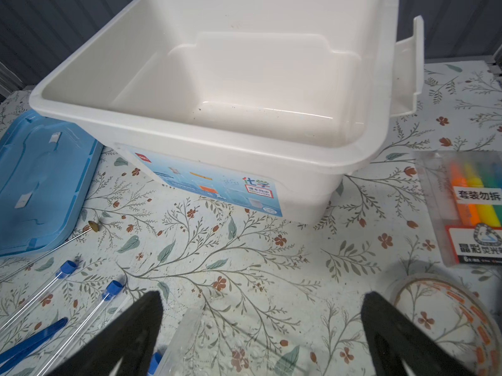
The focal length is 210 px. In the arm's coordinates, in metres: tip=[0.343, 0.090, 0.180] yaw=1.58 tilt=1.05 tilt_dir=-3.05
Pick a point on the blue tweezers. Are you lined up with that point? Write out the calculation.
Blue tweezers: pixel (27, 346)
Where the gripper would land, going straight down: (281, 318)
Gap right in the picture ≈ -0.305 m
Gap up in the picture ≈ -0.026 m
Picture right, in the arm's axes = (cos(yaw), sin(yaw)) = (cos(1.58), sin(1.58)) = (-0.009, 1.000)
Picture up, in the arm's axes = (-sin(yaw), cos(yaw)) = (-1.000, -0.009)
Move = gap right · picture right + gap up · picture up = -0.305 · (-0.009, 1.000) + (-0.026) · (-1.000, -0.009) = (0.029, -0.305) m
Goal = tip + move = (0.343, 0.090) + (0.029, -0.305) = (0.372, -0.215) m
Length of the move = √(0.029² + (-0.305)²) = 0.306 m
Lined up (within 0.02 m)? 0.306 ≥ 0.02, so no
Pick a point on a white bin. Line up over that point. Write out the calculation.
White bin: pixel (238, 96)
Where the gripper would land, going straight down: (281, 318)
Gap right in the picture ≈ -0.058 m
Gap up in the picture ≈ 0.330 m
Picture right, in the arm's axes = (cos(yaw), sin(yaw)) = (cos(1.58), sin(1.58)) = (-0.009, 1.000)
Picture up, in the arm's axes = (-sin(yaw), cos(yaw)) = (-1.000, -0.009)
Move = gap right · picture right + gap up · picture up = -0.058 · (-0.009, 1.000) + 0.330 · (-1.000, -0.009) = (-0.329, -0.061) m
Goal = tip + move = (0.343, 0.090) + (-0.329, -0.061) = (0.014, 0.029) m
Length of the move = √((-0.329)² + (-0.061)²) = 0.335 m
Lined up before moving (within 0.02 m)? 0.335 ≥ 0.02, so no
